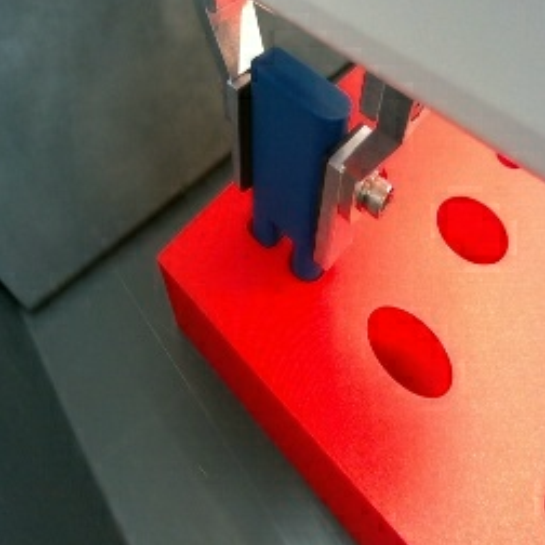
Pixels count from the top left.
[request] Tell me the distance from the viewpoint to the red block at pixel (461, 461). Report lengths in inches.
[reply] ~4.8 in
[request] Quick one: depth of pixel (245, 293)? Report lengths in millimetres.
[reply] ~154 mm
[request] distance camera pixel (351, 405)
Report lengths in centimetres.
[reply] ~13.2 cm
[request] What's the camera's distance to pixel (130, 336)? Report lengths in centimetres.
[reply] ~19.7 cm
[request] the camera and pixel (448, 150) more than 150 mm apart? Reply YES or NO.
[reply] YES
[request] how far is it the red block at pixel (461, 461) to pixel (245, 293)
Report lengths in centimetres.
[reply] ~9.7 cm
